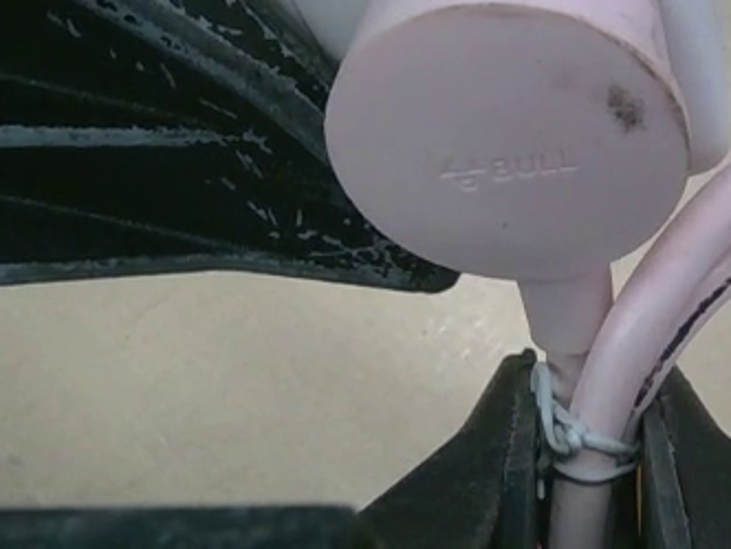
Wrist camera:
What's the range from the camera to the surface at (256,146)? Answer in meters. Round it.

approx. 0.11 m

The surface at (34,397) or the surface at (707,488): which one is nearer the camera?

the surface at (707,488)

The surface at (225,417) closer than 0.53 m to the lens? Yes or no?

yes

Which is at less depth: the surface at (186,34) or the surface at (423,276)?

the surface at (186,34)

From the surface at (707,488), how far is the surface at (34,397)? Answer in meters. Round it.

approx. 0.32 m

